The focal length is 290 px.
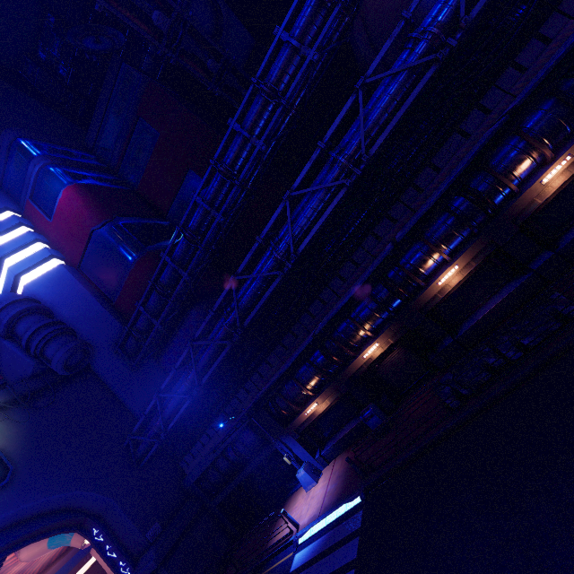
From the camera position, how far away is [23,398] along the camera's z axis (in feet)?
64.7

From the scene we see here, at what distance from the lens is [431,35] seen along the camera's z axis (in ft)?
33.0

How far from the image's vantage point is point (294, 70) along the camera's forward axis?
15773 mm

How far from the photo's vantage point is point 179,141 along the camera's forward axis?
29797mm

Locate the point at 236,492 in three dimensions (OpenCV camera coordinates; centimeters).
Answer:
(-364, 1479, 2062)

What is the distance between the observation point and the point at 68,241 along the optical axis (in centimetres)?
2728

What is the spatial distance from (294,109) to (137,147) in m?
23.9

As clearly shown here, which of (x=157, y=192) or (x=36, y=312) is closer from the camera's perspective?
(x=36, y=312)

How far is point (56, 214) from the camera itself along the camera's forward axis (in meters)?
27.2

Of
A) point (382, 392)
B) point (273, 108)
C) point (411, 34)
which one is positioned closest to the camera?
point (411, 34)

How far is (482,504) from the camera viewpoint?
279 inches

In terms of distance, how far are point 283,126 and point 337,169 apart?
712 centimetres

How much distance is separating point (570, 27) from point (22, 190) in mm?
40688

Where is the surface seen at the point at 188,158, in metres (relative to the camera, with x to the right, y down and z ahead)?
(-10.19, -13.36, 29.78)

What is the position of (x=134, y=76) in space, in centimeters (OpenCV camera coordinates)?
(-1642, -2258, 3081)

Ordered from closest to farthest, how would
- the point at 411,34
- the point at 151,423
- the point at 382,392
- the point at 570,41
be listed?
the point at 570,41
the point at 411,34
the point at 382,392
the point at 151,423

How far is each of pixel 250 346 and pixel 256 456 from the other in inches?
299

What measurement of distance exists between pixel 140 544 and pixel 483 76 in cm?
3071

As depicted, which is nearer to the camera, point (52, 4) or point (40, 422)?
point (40, 422)

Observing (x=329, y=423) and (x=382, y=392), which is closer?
(x=382, y=392)

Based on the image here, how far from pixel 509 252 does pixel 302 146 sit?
96.5 feet

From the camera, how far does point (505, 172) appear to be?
1133 cm

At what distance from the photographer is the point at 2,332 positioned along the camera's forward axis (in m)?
20.7
